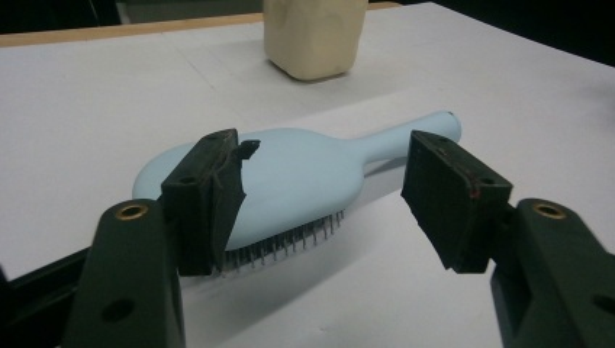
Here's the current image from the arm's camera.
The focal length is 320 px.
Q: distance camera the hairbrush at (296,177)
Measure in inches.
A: approx. 6.3 inches
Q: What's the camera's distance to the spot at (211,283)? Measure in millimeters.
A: approx. 154 millimeters
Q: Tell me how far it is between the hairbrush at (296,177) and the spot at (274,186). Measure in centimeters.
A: approx. 1.3 centimeters
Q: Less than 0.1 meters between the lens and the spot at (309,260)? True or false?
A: false
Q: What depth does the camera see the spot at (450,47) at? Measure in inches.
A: approx. 17.8 inches
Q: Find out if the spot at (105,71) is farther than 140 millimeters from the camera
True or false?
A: true
